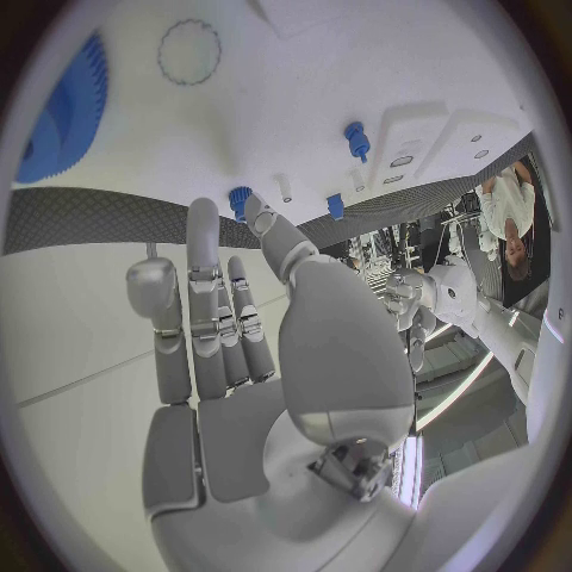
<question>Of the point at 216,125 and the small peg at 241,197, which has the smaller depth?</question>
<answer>point at 216,125</answer>
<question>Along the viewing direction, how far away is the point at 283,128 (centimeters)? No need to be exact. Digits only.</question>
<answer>8</answer>
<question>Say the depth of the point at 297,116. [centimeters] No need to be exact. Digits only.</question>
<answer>7</answer>
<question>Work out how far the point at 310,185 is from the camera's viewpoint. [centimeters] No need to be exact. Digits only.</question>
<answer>16</answer>
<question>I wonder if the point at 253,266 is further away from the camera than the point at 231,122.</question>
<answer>Yep.</answer>
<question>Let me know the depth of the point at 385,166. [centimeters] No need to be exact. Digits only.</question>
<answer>12</answer>
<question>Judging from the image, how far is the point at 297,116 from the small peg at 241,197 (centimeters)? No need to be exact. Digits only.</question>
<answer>7</answer>
